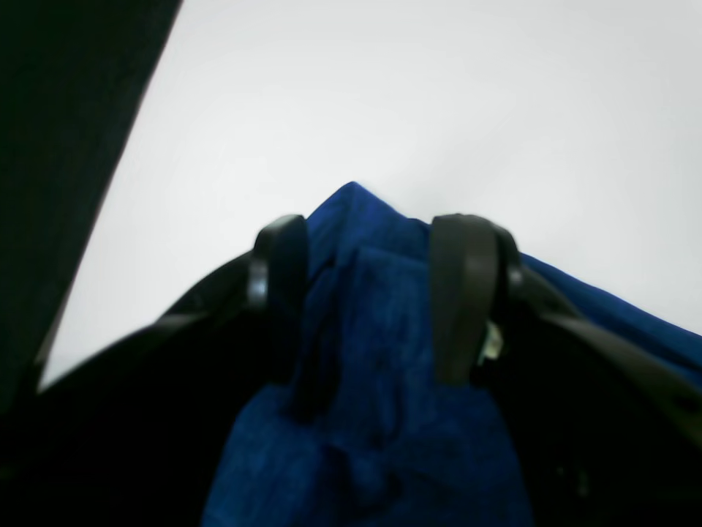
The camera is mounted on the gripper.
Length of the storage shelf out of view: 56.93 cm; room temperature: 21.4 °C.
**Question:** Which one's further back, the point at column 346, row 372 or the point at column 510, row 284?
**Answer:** The point at column 346, row 372

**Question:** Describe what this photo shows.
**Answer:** Two dark gripper fingers reach in from the lower left and right around a piece of rumpled cloth. Behind it is a plain pale surface, with a very dark area along the left edge.

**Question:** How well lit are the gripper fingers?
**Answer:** They are mostly in deep shadow, so little detail shows on them.

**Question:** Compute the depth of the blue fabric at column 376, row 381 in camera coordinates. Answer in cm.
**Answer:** 16.4cm

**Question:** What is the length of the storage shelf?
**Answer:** 56.93 cm

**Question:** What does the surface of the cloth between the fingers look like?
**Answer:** Plain, with soft folds and creases

